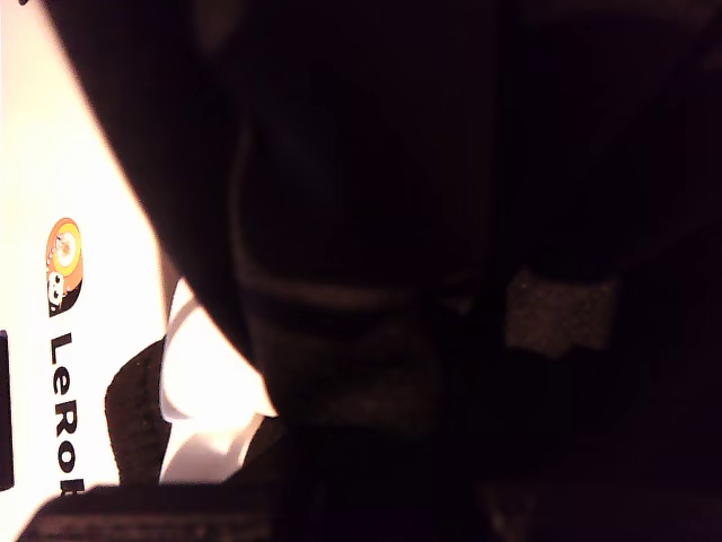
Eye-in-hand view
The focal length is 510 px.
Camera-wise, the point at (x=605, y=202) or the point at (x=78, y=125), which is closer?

The point at (x=605, y=202)

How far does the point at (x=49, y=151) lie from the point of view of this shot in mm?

280 millimetres

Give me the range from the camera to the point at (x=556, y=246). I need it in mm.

191 millimetres

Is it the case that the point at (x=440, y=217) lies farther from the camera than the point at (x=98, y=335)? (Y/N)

N

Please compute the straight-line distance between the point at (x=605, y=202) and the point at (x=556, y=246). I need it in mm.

23 millimetres

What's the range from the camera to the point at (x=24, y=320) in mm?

281 millimetres

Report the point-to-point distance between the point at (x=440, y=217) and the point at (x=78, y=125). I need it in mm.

199 millimetres

